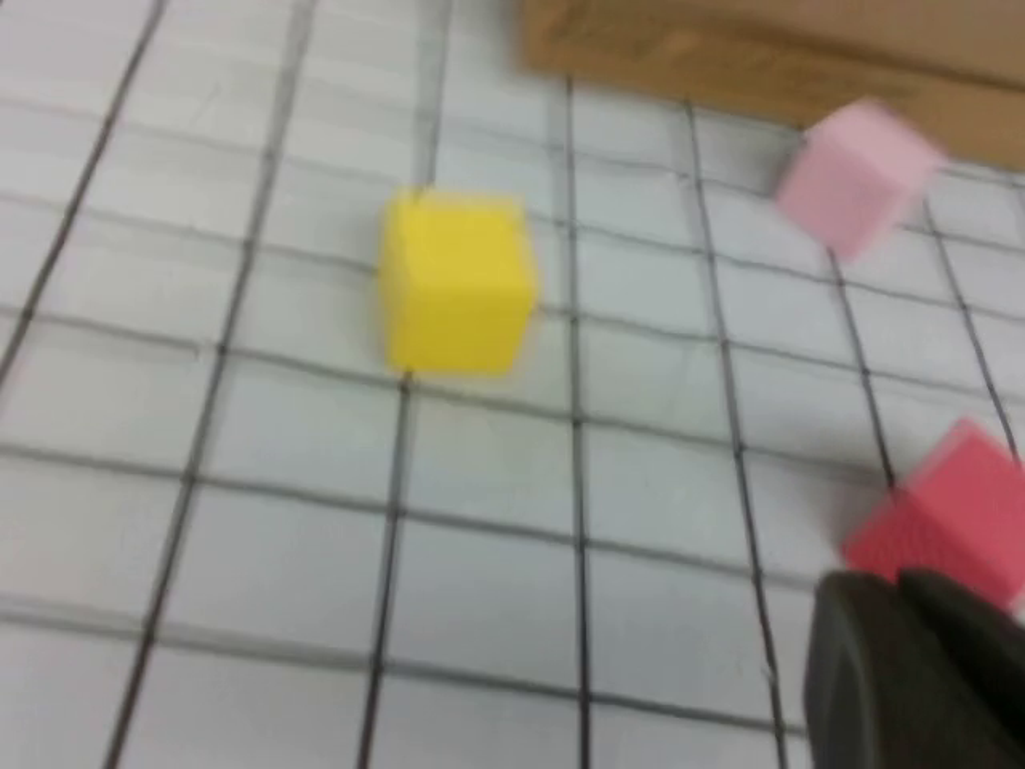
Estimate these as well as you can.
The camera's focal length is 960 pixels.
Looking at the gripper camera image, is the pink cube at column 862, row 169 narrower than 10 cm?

Yes

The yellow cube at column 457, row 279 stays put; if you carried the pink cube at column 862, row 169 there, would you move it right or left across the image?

Left

